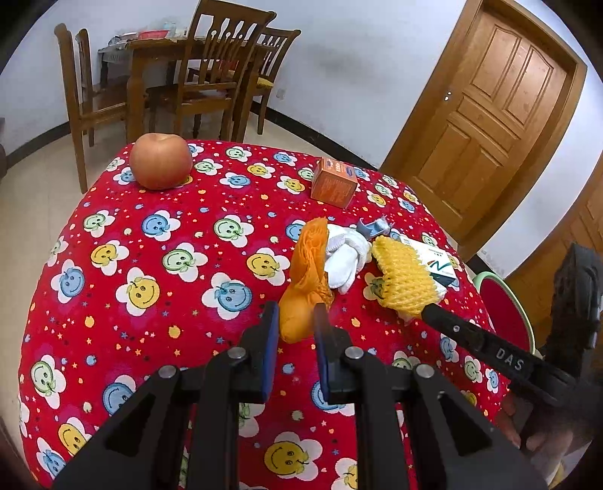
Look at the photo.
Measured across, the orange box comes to 5.3 cm.
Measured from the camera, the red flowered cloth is 15.5 cm away.
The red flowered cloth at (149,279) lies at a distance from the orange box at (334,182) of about 22.4 cm.
